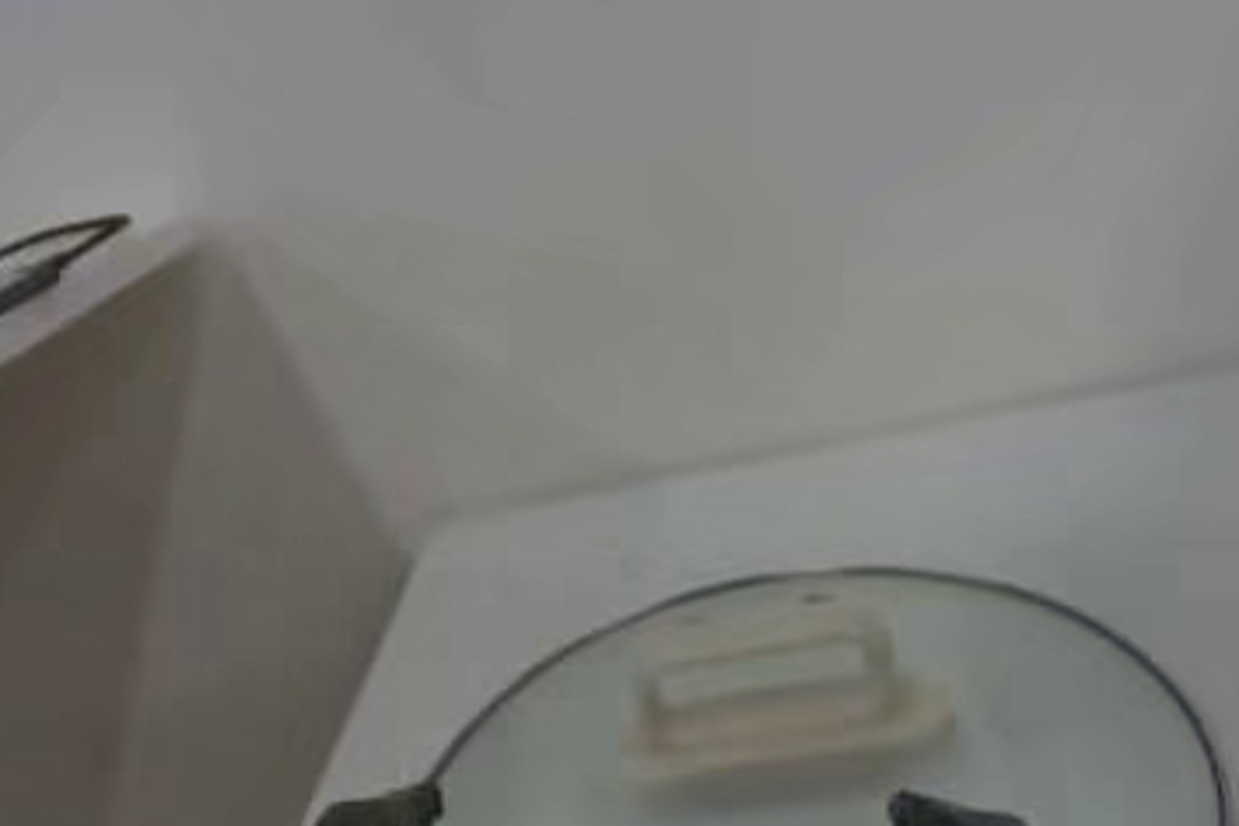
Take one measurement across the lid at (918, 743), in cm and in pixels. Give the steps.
True size ≈ 27.3 cm
Opposite edges: (460, 743), (1209, 743)
Size in the image = 1209 - 460 = 749 px
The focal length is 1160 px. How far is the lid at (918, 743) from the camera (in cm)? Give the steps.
Depth = focal length * true size / size in the image = 1160 * 27.3 / 749 = 42.3 cm
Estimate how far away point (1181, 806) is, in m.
0.354
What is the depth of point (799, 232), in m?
0.592
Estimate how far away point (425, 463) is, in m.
0.662
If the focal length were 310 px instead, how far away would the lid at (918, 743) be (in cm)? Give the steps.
Depth = focal length * true size / size in the image = 310 * 27.3 / 749 = 11.3 cm
